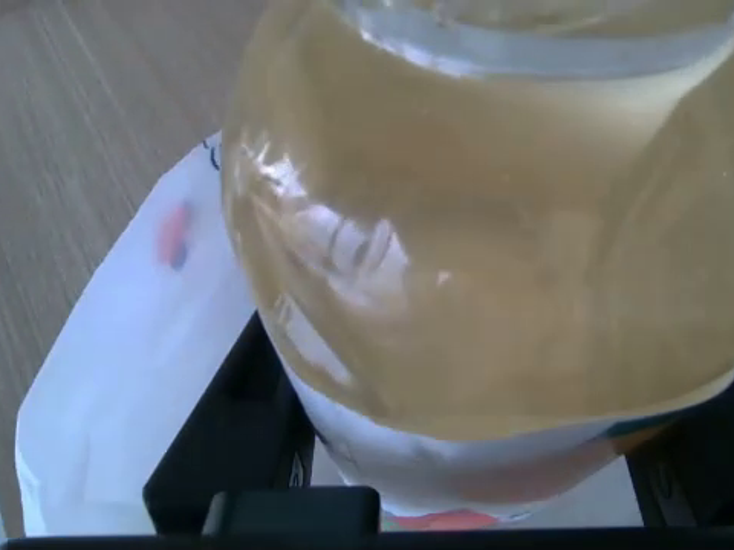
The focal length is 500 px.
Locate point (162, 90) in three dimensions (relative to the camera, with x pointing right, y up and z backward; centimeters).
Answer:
(-13.1, 11.9, -33.4)

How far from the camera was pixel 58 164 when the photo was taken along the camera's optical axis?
1.030 feet

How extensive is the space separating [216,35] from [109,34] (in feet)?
0.271

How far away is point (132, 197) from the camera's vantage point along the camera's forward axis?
29.1 centimetres

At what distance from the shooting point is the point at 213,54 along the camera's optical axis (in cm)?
34.6

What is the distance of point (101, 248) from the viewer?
277 mm

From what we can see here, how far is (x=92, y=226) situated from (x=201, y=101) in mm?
102

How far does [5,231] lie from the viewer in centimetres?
29.3

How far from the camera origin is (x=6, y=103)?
1.150 ft

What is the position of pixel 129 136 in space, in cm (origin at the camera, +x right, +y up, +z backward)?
(-14.4, 8.5, -31.7)

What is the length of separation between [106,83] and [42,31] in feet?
0.308

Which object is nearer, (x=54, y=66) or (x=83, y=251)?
(x=83, y=251)

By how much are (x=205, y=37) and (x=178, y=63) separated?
2.9 cm

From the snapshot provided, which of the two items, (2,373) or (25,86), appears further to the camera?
(25,86)

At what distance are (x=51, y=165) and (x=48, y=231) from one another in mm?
51

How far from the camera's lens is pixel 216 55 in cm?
34.4

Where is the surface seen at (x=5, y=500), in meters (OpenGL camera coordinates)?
(-0.148, -0.093, -0.218)

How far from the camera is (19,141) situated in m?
0.329

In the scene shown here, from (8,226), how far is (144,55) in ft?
0.479

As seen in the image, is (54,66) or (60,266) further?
(54,66)

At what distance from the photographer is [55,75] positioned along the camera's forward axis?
358mm
